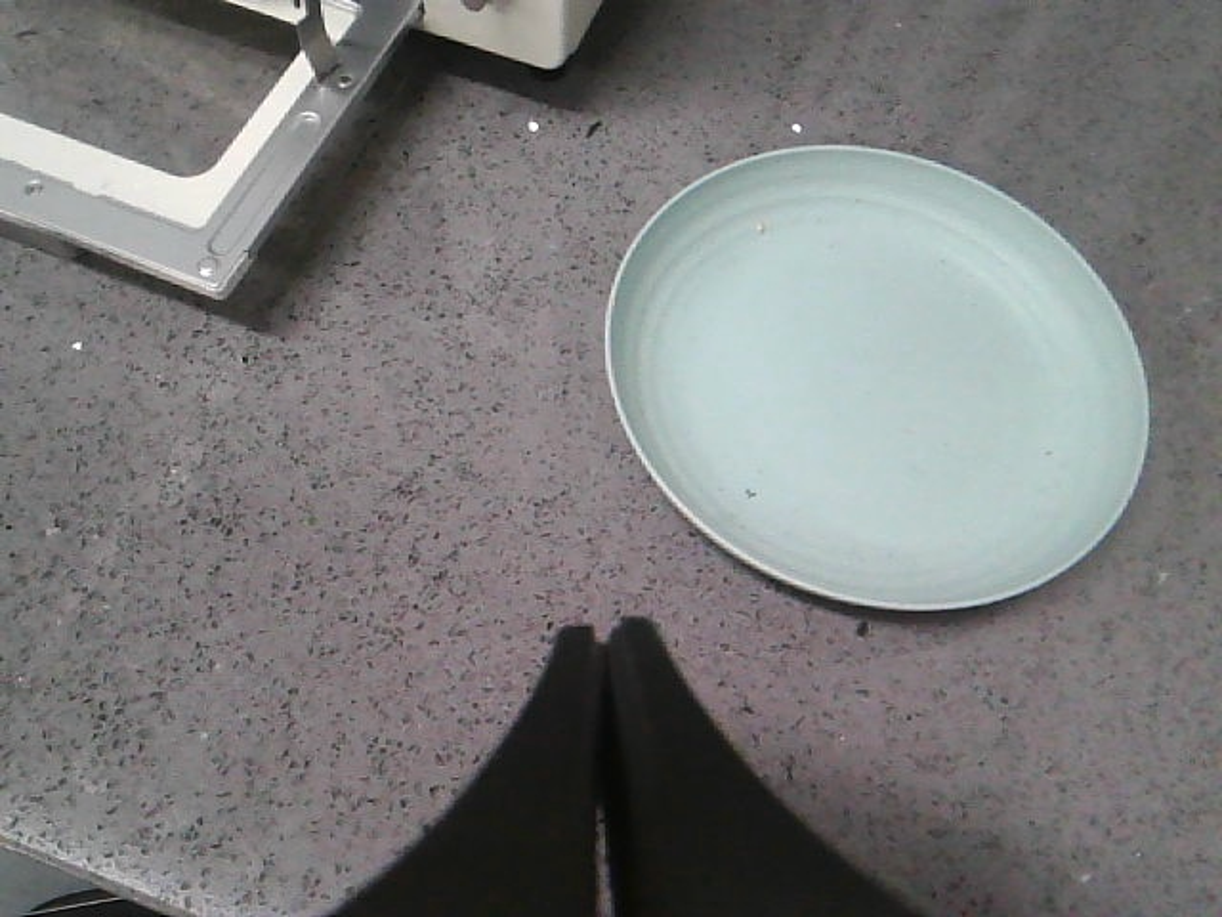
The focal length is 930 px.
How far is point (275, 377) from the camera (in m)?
0.357
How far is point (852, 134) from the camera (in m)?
0.440
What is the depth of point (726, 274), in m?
0.390
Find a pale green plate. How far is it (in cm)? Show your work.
Pixel: (881, 381)
Endpoints: (614, 291), (1141, 467)
Size in the image = sqrt((1141 - 614)^2 + (467 - 291)^2) = 556 px
Physical size: about 20.0 cm
Depth = focal length * physical size / size in the image = 930 * 20.0 / 556 = 33.5 cm
